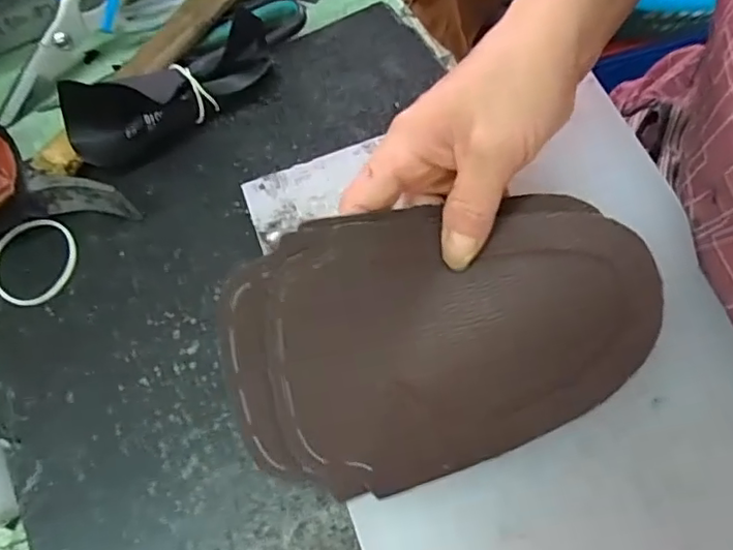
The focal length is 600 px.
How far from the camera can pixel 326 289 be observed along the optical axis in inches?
9.67

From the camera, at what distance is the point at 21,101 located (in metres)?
0.41

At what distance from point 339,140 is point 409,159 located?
116 mm

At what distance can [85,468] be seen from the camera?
0.948ft

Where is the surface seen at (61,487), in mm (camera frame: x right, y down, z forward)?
(-143, 100, 286)

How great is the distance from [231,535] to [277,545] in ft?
0.07

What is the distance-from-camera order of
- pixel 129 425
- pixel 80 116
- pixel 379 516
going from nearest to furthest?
pixel 379 516, pixel 129 425, pixel 80 116

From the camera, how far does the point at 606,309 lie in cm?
25.5

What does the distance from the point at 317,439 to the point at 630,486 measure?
0.416 ft

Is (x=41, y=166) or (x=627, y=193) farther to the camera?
(x=41, y=166)

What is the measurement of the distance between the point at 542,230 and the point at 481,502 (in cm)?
11.7

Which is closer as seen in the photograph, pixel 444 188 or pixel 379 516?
pixel 379 516

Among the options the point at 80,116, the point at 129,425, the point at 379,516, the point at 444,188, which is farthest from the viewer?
the point at 80,116

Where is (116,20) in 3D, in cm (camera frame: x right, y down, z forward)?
(-16.5, -16.8, 40.2)

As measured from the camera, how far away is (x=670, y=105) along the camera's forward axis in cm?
38.1

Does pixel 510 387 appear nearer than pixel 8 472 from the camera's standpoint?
Yes

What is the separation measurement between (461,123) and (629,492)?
6.38 inches

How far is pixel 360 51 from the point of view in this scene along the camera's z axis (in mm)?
377

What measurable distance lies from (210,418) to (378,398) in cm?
9.4

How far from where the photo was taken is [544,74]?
238 mm

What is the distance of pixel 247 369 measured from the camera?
0.802 feet

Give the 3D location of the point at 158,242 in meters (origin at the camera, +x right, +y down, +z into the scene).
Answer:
(-0.115, -0.018, 0.337)

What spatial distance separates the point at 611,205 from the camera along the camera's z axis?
30.6 cm
